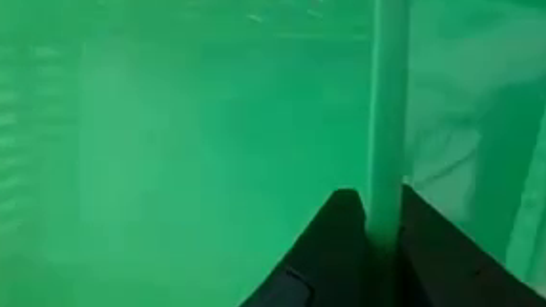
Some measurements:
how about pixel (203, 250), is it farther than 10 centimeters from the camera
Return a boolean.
true
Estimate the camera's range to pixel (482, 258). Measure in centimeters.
7.6 centimeters
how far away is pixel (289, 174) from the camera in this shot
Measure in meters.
0.161 meters
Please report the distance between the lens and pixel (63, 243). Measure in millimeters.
193 millimeters
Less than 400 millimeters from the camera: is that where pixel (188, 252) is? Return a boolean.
true
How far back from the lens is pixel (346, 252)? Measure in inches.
3.1 inches
